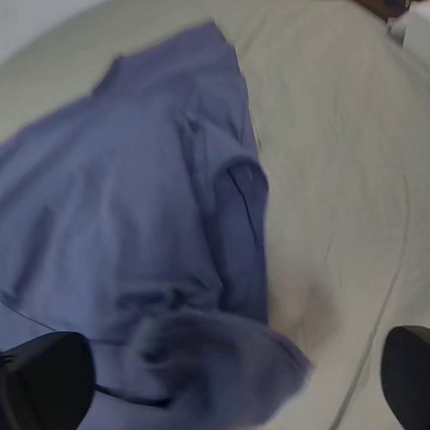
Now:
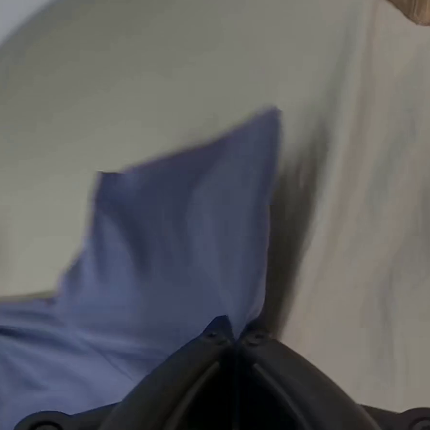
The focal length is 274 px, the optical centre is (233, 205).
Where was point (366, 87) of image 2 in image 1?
[263, 17]
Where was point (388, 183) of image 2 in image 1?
[268, 38]
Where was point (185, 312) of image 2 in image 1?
[158, 84]
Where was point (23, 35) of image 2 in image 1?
[47, 35]
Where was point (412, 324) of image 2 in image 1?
[285, 74]
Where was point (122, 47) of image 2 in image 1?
[133, 23]
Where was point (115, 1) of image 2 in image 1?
[127, 8]
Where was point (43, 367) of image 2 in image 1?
[41, 157]
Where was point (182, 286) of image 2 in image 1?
[158, 76]
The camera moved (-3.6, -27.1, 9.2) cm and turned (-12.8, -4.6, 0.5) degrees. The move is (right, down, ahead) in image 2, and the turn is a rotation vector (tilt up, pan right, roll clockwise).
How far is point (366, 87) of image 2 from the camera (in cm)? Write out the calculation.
Match in image 1: (263, 17)
Lens distortion: too large to triangulate
Estimated depth ≈ 19.0 cm
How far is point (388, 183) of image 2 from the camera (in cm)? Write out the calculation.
Match in image 1: (268, 38)
Lens distortion: too large to triangulate
Estimated depth ≈ 16.5 cm
